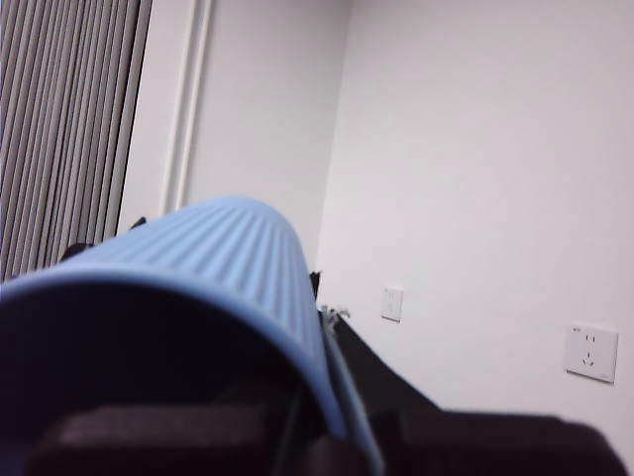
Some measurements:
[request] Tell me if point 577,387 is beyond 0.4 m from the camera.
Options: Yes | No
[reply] Yes
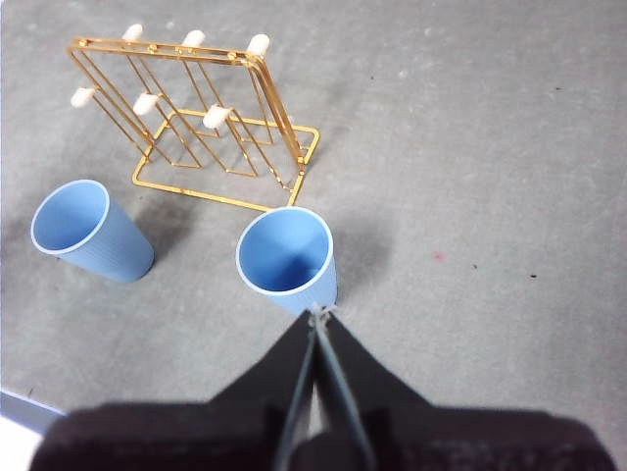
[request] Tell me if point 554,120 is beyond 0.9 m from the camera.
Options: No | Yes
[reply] No
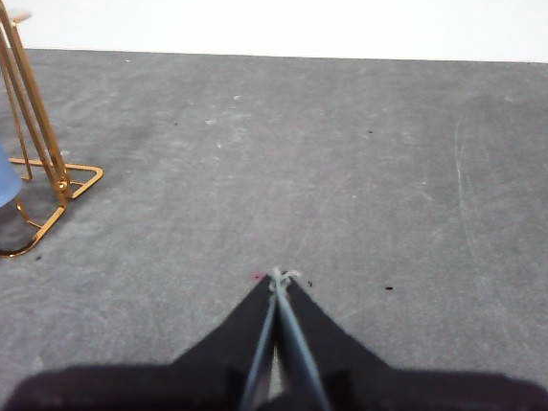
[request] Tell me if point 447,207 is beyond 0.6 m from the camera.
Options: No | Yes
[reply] No
